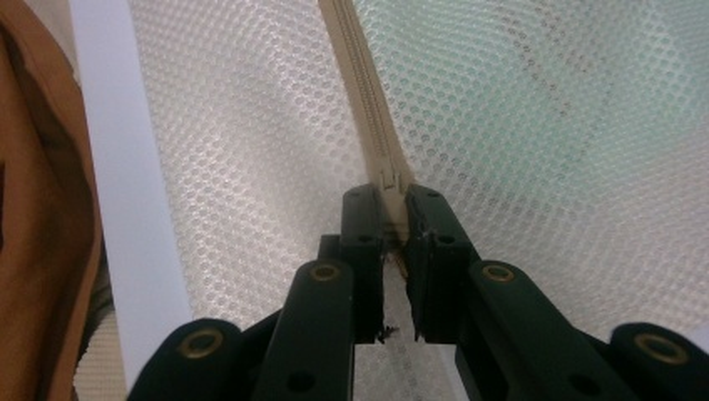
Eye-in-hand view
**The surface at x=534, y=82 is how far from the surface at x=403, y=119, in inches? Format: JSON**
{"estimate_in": 2.2}

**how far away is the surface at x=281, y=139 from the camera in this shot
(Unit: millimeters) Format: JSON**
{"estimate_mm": 135}

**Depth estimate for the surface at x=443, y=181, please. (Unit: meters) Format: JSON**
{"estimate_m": 0.134}

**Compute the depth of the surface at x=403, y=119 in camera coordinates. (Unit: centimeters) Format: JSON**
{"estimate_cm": 13.6}

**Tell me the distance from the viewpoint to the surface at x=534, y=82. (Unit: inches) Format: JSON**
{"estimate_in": 5.7}

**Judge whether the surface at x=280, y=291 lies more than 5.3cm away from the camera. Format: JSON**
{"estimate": true}

